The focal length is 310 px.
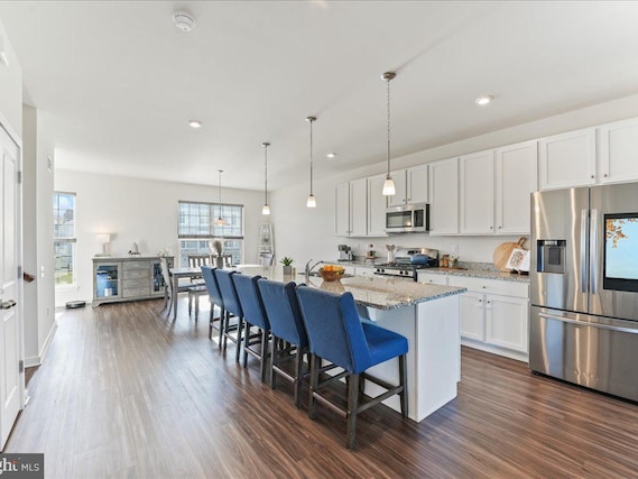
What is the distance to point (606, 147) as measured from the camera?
2.85 m

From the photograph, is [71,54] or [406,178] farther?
[406,178]

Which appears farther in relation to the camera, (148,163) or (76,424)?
(148,163)

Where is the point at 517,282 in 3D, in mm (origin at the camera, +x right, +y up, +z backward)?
(2074, -446, -3188)

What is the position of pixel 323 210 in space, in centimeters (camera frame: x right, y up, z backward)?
(10, 63, -673)

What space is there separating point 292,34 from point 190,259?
5.32 m

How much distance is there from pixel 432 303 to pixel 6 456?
110 inches

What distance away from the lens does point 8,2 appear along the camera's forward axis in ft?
6.00

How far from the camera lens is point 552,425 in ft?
7.00

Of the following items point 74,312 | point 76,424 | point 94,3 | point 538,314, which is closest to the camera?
point 94,3

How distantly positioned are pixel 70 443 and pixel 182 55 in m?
2.74

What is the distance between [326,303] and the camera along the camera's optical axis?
1949 mm

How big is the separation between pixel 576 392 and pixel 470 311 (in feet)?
3.88

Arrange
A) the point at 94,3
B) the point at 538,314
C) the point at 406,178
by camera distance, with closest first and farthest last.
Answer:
the point at 94,3, the point at 538,314, the point at 406,178

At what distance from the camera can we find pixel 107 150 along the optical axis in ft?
15.6

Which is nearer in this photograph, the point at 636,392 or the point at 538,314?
the point at 636,392

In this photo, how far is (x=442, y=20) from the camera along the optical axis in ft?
6.32

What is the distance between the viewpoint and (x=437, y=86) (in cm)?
275

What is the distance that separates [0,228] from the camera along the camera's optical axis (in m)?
1.98

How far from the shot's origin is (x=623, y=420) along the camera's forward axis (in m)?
2.20

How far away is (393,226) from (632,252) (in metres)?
2.80

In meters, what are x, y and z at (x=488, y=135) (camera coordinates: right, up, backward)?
(2.22, 1.37, -4.01)

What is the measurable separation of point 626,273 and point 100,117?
5.28 m
